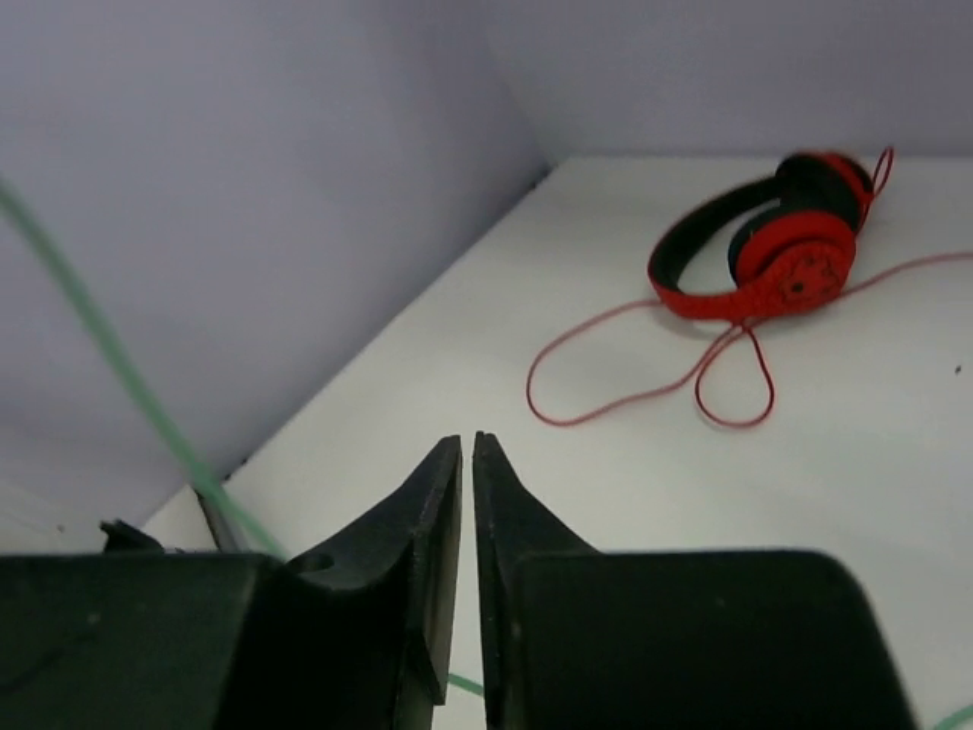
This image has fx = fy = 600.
Input: teleop check: sideways distance from claw to the headphones near [792, 254]?
Output: 229 mm to the right
Input: Robot, how far forward along the approach axis is the headphones near [792, 254] from your fingertips?
Output: 264 mm
